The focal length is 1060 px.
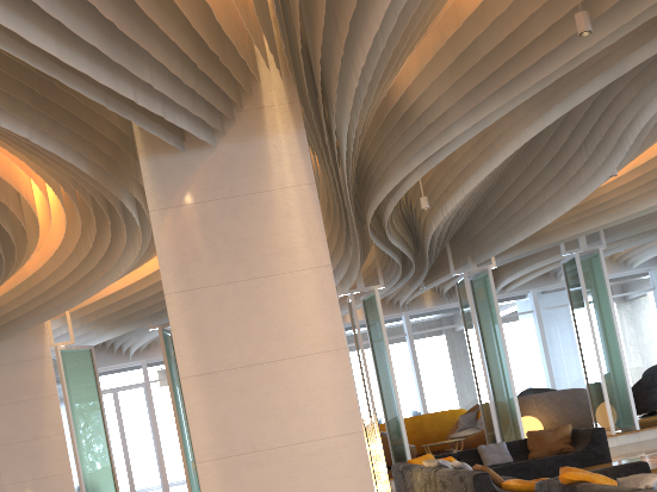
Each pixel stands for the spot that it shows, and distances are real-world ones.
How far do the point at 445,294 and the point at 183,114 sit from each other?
1712 cm

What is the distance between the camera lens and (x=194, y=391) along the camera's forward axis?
24.8 feet

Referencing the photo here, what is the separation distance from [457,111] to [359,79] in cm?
136

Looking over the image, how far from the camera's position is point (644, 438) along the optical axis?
18.1m

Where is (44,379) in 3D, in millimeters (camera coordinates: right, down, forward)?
(-4653, 2173, 17023)

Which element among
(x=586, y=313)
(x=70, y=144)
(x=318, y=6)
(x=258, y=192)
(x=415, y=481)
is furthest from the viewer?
(x=586, y=313)

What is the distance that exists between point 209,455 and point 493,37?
360cm

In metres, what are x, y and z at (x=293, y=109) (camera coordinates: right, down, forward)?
(-0.26, -1.01, 8.05)

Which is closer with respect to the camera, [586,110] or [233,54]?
[233,54]

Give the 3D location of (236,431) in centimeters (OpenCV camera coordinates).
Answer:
(-66, 134, 756)

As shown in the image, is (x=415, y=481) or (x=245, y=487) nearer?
(x=245, y=487)

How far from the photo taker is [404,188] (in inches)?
432

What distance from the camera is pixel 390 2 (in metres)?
6.42

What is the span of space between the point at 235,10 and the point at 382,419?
18468 millimetres

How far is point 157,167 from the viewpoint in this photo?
7.84 meters

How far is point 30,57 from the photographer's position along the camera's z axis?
5.64 meters

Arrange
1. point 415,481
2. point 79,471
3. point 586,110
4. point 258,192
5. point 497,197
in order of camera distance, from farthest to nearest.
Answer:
1. point 79,471
2. point 497,197
3. point 415,481
4. point 586,110
5. point 258,192

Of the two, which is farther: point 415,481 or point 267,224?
point 415,481

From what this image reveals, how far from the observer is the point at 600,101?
1038 centimetres

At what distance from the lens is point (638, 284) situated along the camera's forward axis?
26354mm

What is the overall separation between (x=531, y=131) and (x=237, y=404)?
3861 millimetres

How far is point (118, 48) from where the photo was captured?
614 centimetres

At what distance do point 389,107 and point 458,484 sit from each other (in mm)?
3989
